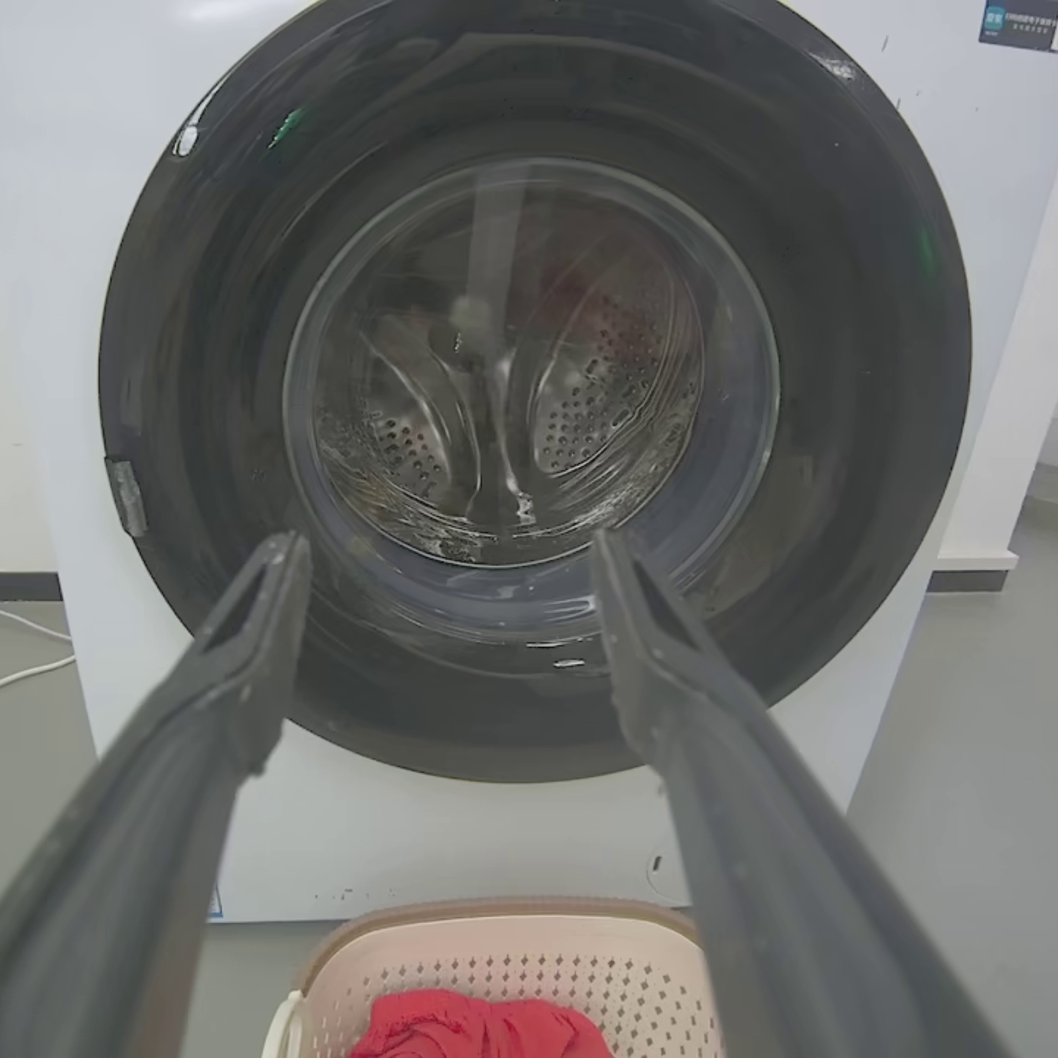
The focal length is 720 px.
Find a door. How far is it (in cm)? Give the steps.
Pixel: (882, 384)
Endpoints: (100, 391), (967, 391)
Size in the image = 967 − 100 = 867 px
Physical size ≈ 48.5 cm
Distance = focal length × physical size ÷ size in the image = 720 × 48.5 ÷ 867 = 40.3 cm
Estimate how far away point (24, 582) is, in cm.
114.3
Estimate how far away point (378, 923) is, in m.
0.502
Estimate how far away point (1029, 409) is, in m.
1.133
